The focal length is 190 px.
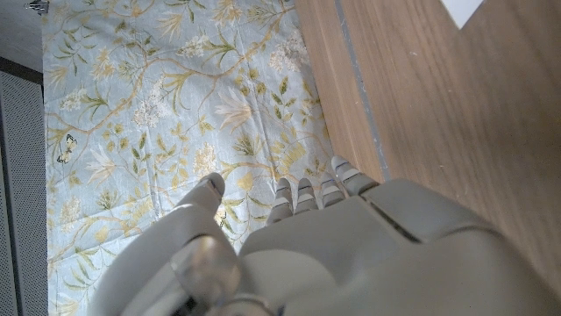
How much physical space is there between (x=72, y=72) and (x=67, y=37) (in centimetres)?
12.7

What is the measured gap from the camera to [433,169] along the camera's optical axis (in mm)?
161

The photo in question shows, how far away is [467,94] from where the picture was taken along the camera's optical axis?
4.60 inches

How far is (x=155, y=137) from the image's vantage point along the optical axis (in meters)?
0.558

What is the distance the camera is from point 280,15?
0.558 metres

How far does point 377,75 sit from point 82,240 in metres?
0.778

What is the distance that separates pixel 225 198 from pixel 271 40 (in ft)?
1.369

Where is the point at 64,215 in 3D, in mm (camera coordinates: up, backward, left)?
(-138, -562, 610)

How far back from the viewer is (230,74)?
0.552 m

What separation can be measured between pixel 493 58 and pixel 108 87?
2.745ft

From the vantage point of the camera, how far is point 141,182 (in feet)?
1.790

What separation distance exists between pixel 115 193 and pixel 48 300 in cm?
30.9

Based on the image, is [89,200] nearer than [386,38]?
No

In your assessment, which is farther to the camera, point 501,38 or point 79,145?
point 79,145

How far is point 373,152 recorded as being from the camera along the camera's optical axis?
26.8 centimetres

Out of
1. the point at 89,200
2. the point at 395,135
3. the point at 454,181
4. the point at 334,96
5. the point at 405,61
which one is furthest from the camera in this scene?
the point at 89,200

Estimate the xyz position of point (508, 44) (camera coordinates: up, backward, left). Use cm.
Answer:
(5.1, -9.2, -10.9)

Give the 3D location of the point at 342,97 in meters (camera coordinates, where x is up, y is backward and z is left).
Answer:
(0.105, -0.342, -0.116)

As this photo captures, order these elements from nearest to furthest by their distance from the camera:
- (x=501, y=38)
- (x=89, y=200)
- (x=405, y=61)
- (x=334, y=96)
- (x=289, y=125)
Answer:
(x=501, y=38)
(x=405, y=61)
(x=334, y=96)
(x=289, y=125)
(x=89, y=200)

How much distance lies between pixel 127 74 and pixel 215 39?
291 millimetres

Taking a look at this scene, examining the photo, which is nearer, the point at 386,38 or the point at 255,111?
the point at 386,38

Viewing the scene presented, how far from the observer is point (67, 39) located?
2.198ft

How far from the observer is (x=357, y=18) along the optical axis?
0.744 feet
